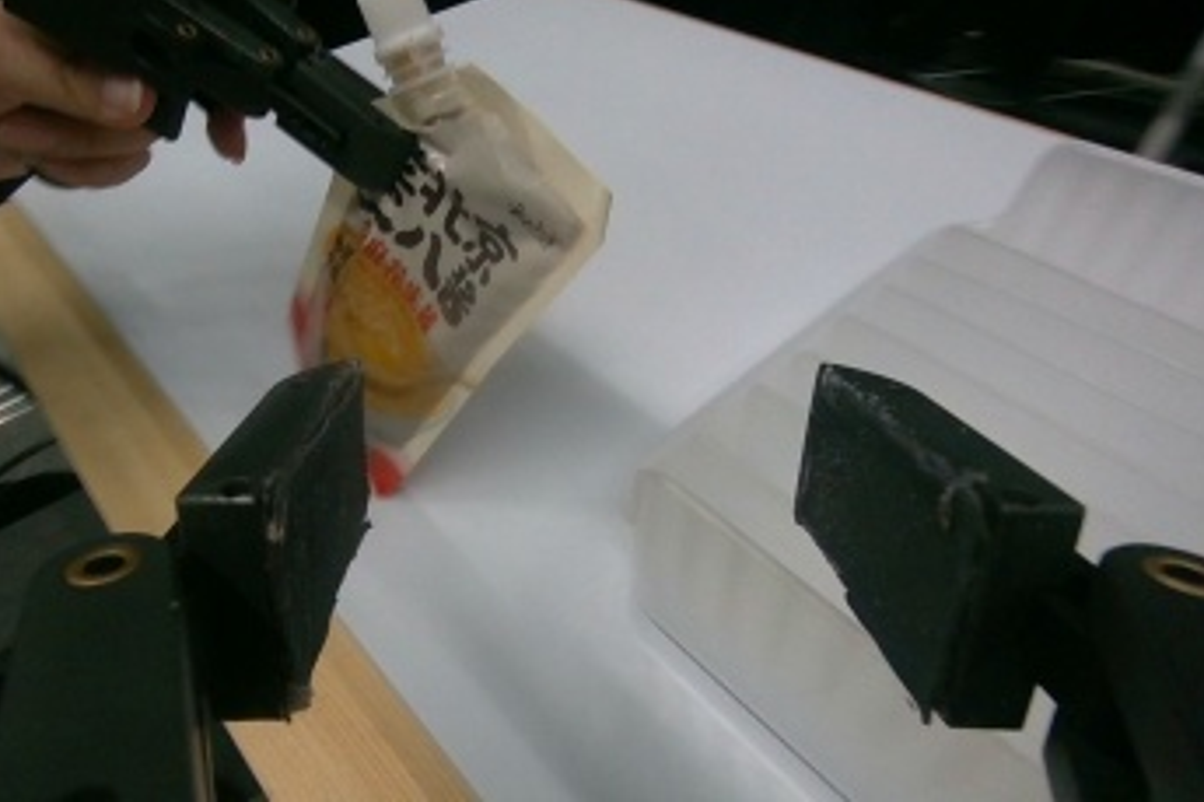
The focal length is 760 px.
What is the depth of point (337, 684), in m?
0.268
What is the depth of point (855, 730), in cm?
18.4
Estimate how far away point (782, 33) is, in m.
1.534
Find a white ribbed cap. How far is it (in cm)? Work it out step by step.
Location: (393, 8)
Endpoints: (370, 26), (426, 6)
Size in the image = sqrt((426 - 370)^2 + (26 - 6)^2) = 59 px
Physical size ≈ 1.6 cm
Distance = focal length * physical size / size in the image = 760 * 1.6 / 59 = 20.6 cm
